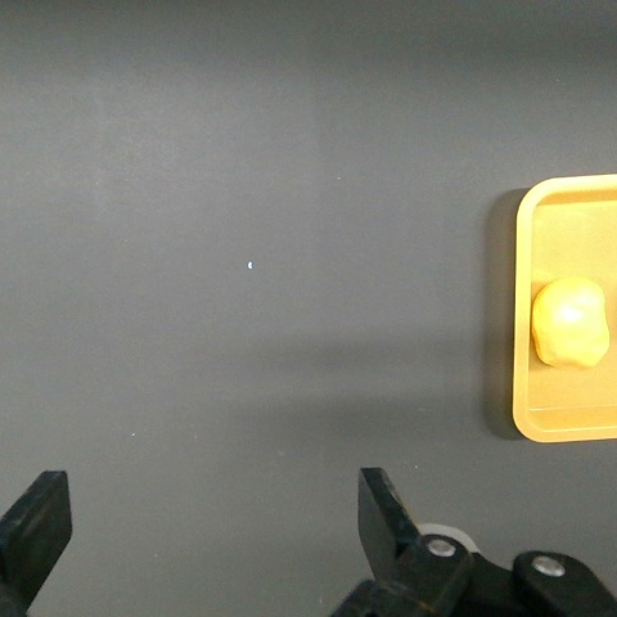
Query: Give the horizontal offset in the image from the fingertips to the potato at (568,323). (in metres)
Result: right: 0.311
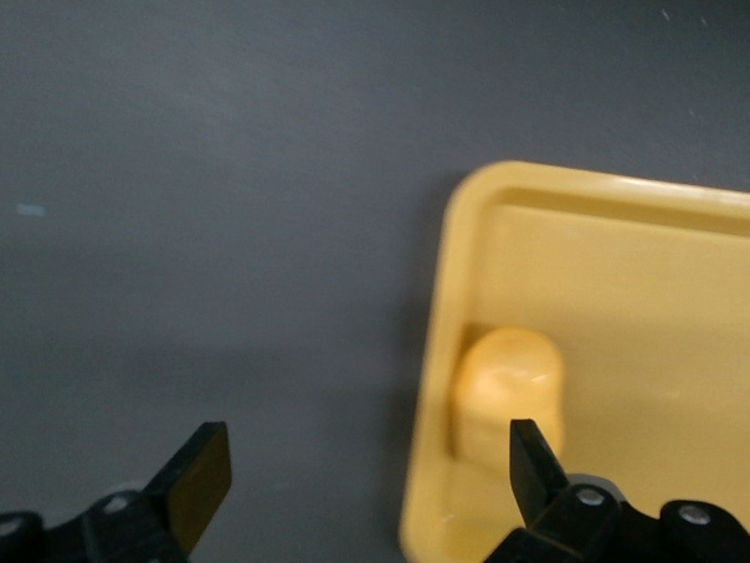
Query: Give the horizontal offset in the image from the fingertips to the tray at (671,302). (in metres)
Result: right: 0.183
